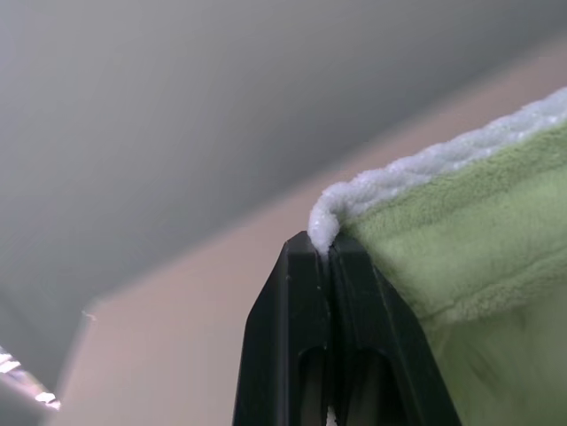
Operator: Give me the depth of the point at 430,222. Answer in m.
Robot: 0.089 m
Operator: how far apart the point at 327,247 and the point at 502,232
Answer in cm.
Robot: 4.7 cm
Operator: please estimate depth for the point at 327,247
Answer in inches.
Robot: 3.2 in
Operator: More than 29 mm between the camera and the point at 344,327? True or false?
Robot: True
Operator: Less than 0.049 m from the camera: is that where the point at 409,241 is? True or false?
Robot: False
